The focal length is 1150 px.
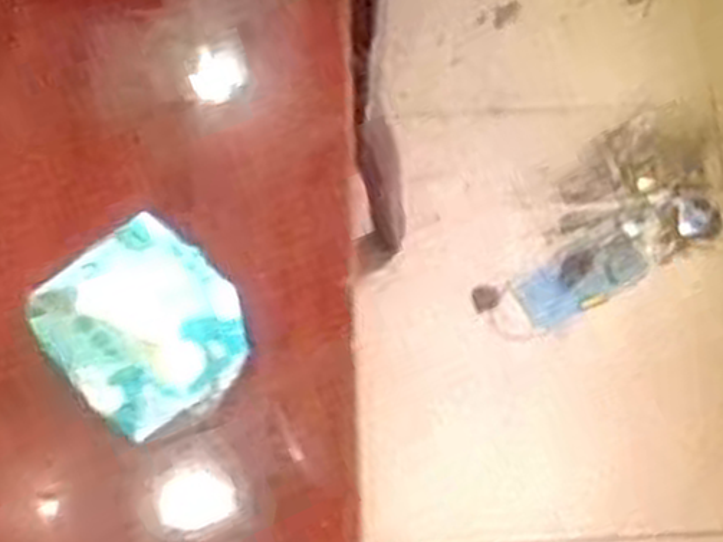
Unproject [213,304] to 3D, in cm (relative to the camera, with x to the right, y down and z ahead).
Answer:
(-9.2, 2.0, 73.6)

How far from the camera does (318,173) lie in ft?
2.58

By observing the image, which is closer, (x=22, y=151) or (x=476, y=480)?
(x=22, y=151)

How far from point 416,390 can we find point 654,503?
1.103 feet

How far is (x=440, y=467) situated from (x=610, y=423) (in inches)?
8.92

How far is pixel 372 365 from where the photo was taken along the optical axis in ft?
4.79

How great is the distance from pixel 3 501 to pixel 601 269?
0.92 meters

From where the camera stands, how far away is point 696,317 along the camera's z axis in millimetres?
1461

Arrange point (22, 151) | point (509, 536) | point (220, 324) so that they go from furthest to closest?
point (509, 536)
point (22, 151)
point (220, 324)

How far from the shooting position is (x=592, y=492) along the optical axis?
146.1cm

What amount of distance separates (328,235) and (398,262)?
2.283 ft

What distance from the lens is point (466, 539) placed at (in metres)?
1.45

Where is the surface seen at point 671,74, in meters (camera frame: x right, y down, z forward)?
(0.427, -0.271, 1.541)

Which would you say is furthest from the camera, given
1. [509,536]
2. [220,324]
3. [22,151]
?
[509,536]

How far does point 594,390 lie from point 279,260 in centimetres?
80.6

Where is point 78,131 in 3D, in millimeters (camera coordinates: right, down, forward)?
(-195, -97, 816)

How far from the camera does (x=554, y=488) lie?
1.47 meters

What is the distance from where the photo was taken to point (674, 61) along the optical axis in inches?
61.04

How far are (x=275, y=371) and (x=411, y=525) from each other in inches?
28.94

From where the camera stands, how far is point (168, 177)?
0.80 meters

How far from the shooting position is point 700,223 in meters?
1.47

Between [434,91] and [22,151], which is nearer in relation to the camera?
[22,151]

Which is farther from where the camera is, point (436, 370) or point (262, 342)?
point (436, 370)
